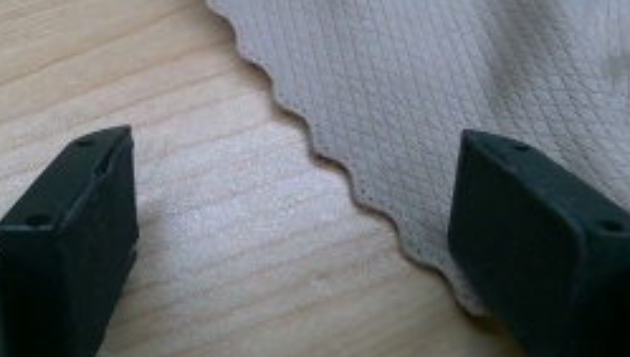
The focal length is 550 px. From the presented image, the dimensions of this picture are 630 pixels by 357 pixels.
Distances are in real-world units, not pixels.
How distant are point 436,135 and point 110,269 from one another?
7.5 centimetres

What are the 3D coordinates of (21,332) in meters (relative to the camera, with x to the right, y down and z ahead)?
(-0.036, 0.019, 0.065)

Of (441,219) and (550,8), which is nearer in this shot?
(441,219)

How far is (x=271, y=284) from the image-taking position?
0.104 metres

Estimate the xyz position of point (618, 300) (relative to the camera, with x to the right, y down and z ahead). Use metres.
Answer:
(0.035, 0.014, 0.071)

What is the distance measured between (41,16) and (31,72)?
17 millimetres

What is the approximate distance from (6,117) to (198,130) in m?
0.043

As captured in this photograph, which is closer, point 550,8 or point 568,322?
point 568,322

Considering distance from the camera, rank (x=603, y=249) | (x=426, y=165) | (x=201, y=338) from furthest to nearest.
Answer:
(x=426, y=165) → (x=201, y=338) → (x=603, y=249)

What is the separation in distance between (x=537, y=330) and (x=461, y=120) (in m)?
0.059

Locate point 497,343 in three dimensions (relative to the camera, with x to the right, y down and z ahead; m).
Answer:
(0.032, 0.029, 0.105)

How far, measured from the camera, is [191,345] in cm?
9.7

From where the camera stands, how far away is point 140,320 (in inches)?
3.84

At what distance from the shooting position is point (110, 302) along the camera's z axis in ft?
0.256

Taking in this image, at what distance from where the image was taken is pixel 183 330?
9.8cm

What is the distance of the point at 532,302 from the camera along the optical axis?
77 mm

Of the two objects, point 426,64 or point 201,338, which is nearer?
point 201,338

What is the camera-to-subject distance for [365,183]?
0.116 m

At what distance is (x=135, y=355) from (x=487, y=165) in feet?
0.217

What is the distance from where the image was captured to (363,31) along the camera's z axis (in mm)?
134

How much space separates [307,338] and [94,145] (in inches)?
1.97

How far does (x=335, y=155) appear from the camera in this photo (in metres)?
0.117

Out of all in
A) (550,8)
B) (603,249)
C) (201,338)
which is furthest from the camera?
(550,8)
